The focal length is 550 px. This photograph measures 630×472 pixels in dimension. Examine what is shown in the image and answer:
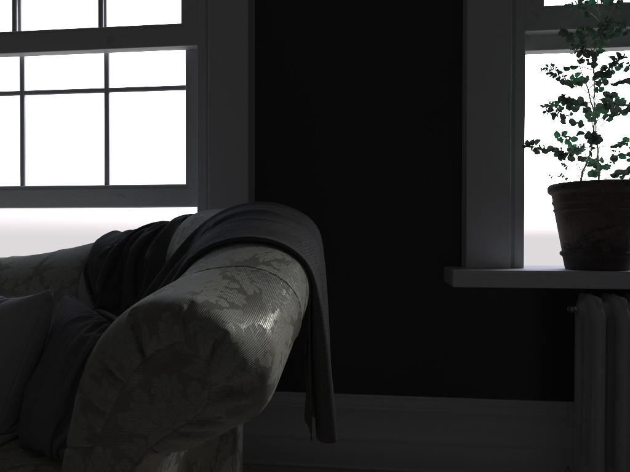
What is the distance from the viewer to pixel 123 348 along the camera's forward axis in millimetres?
834

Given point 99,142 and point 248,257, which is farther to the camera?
point 99,142

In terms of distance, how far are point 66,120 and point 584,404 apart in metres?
2.58

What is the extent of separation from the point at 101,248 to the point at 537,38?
1958mm

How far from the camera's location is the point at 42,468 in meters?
1.39

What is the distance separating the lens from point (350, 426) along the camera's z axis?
2.46 meters

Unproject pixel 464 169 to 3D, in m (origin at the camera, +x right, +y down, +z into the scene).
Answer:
(0.64, -0.33, 2.32)

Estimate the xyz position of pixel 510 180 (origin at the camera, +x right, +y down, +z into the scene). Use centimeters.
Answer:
(83, -28, 230)

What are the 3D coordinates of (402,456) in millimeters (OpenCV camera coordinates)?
(388, 932, 2417)

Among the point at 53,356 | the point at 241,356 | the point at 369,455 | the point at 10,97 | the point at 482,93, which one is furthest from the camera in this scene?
the point at 10,97

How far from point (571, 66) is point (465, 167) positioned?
0.56 m

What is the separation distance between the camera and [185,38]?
244 centimetres

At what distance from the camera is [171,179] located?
8.34ft

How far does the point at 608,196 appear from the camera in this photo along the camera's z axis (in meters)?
2.03

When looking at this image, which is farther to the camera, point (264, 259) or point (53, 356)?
point (53, 356)

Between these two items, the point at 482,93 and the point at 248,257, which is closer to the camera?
the point at 248,257

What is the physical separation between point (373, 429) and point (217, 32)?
74.7 inches

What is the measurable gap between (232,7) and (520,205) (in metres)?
1.51

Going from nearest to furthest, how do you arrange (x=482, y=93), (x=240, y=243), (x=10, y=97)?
(x=240, y=243), (x=482, y=93), (x=10, y=97)

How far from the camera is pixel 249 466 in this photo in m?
2.48

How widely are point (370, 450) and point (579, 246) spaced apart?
124cm

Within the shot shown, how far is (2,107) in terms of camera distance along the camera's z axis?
264 centimetres

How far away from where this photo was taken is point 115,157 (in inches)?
101
